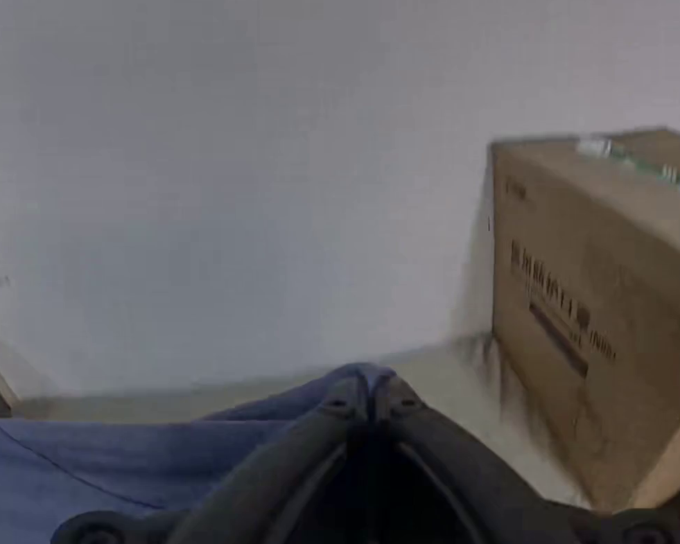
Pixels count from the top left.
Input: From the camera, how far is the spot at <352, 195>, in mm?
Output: 783 mm
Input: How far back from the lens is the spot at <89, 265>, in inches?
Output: 31.9 in
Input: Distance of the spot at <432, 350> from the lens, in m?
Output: 0.978 m
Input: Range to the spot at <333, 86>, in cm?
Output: 67.4 cm
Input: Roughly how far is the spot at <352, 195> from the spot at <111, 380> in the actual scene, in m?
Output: 0.841 m
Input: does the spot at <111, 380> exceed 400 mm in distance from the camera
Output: yes
